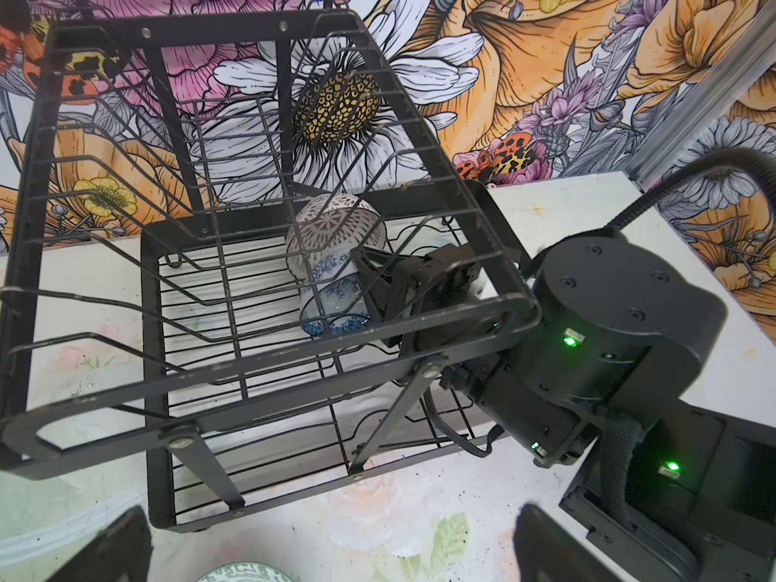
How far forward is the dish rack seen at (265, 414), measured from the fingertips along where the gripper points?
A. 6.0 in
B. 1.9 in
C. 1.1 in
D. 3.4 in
B.
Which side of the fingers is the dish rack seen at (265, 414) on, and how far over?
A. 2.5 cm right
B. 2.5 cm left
B.
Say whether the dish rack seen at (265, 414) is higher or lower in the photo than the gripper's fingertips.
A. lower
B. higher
B.
